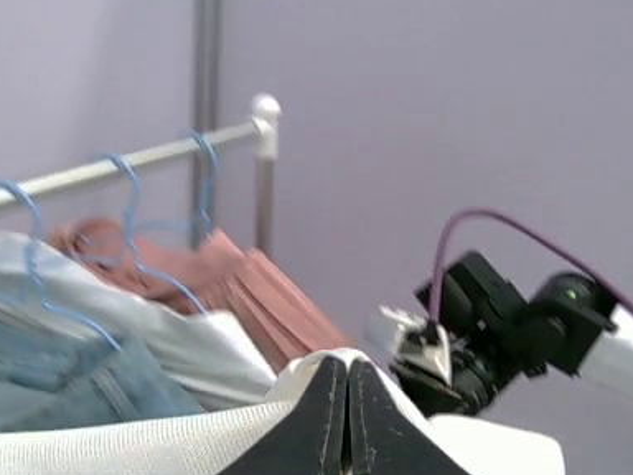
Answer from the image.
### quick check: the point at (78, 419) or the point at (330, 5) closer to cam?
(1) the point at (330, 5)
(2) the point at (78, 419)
(2) the point at (78, 419)

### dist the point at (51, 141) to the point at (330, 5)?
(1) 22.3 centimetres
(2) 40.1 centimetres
(2) 40.1 centimetres

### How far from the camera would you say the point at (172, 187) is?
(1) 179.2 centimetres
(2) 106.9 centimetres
(2) 106.9 centimetres

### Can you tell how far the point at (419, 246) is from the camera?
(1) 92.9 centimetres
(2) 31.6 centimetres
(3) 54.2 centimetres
(1) 92.9 centimetres

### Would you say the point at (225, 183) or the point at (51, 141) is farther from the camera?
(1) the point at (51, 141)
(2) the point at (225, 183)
(2) the point at (225, 183)

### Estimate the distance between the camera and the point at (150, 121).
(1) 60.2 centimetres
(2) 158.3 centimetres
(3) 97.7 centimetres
(3) 97.7 centimetres

